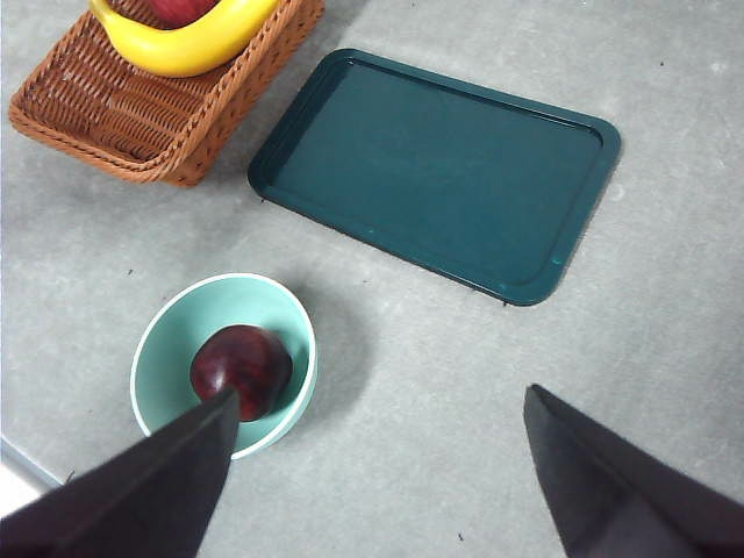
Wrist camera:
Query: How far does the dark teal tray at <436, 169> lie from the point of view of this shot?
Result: approximately 41.5 cm
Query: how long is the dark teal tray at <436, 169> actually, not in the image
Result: approximately 27.1 cm
